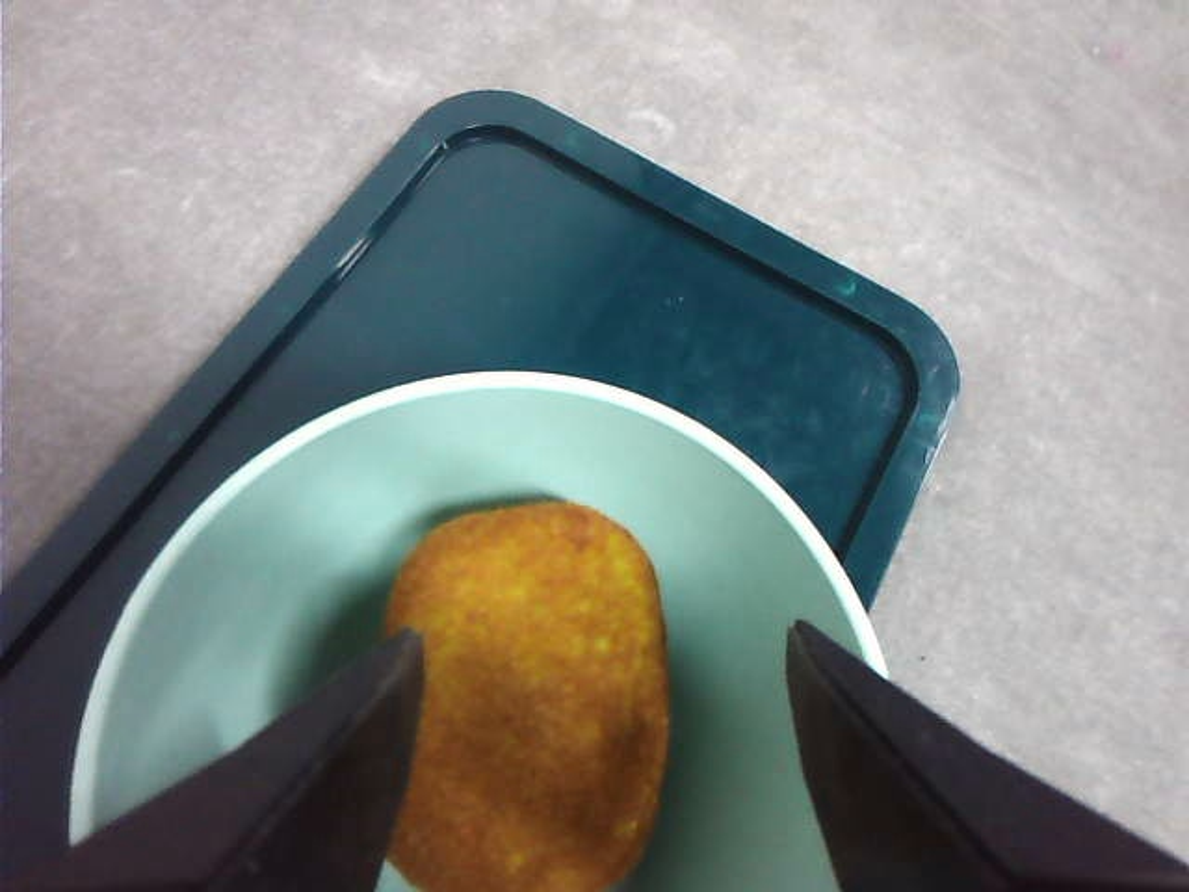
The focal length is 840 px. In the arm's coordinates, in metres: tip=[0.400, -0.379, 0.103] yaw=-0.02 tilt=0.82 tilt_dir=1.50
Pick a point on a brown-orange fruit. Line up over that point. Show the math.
Brown-orange fruit: at (528, 690)
Spot straight below the gripper: (608, 677)
Gap right in the image ≈ -0.014 m
Gap up in the image ≈ -0.002 m
Image right, in the arm's axes = (cos(yaw), sin(yaw)) = (cos(-0.02), sin(-0.02)) = (1.000, -0.020)
Image up, in the arm's axes = (-sin(yaw), cos(yaw)) = (0.020, 1.000)
Move = gap right × image right + gap up × image up = -0.014 × (1.000, -0.020) + (-0.002) × (0.020, 1.000) = (-0.014, -0.002) m
New position = tip + move = (0.400, -0.379) + (-0.014, -0.002) = (0.386, -0.381) m
Length of the move = √((-0.014)² + (-0.002)²) = 0.014 m
Lined up before moving (within 0.02 m)? 0.014 < 0.02, so yes
